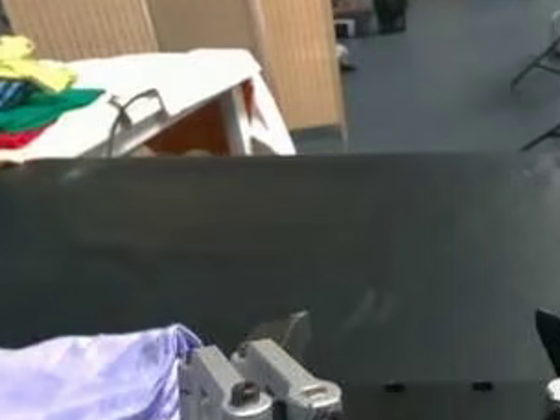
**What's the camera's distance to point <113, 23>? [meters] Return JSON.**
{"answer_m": 2.51}

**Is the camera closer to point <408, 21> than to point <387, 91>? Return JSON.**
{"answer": false}

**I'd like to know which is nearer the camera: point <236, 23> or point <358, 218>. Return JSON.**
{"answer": "point <358, 218>"}

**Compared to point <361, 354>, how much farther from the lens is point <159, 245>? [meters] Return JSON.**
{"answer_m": 0.19}

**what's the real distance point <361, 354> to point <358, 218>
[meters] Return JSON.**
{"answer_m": 0.18}

